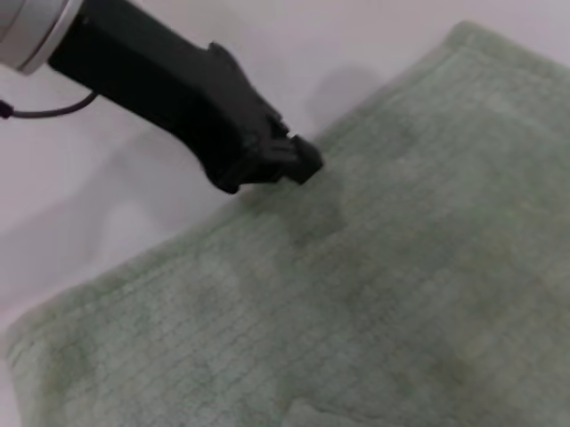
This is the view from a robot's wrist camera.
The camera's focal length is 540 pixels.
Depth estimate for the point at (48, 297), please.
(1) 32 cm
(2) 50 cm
1
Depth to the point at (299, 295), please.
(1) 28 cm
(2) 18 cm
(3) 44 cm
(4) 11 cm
1
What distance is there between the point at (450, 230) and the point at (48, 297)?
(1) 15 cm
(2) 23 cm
2
